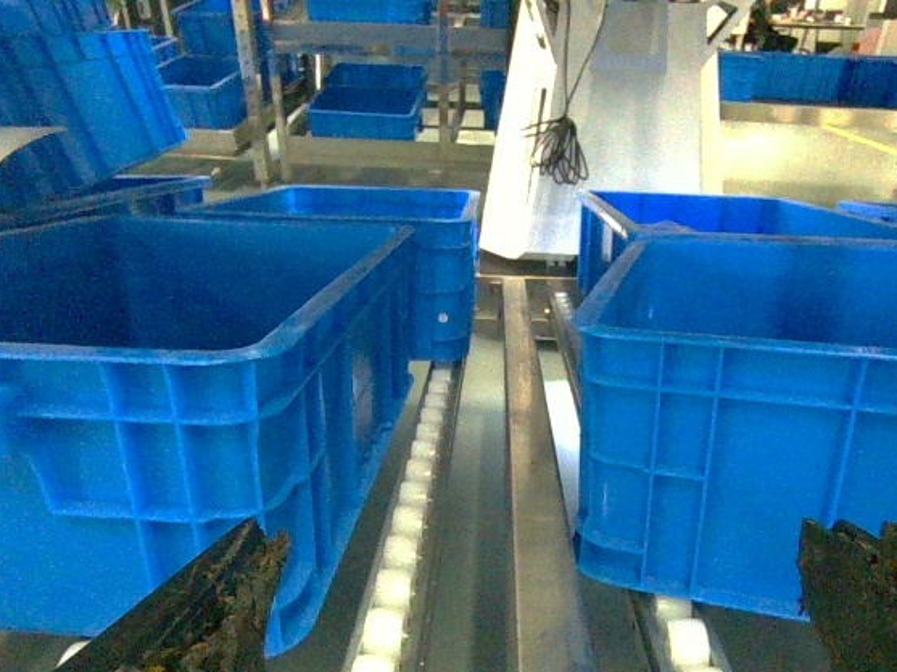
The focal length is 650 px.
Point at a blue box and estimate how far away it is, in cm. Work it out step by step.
Location: (87, 84)
Edge pixels: (71, 37), (76, 190)
Apparent span = sqrt((76 - 71)^2 + (190 - 37)^2) = 153 px
Real span: about 19.2 cm
Depth = focal length * real span / apparent span = 650 * 19.2 / 153 = 81.6 cm
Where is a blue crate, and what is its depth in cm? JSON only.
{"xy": [181, 377], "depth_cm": 26.1}
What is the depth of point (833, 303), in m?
0.610
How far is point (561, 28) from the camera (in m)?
1.222
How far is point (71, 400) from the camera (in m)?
0.268
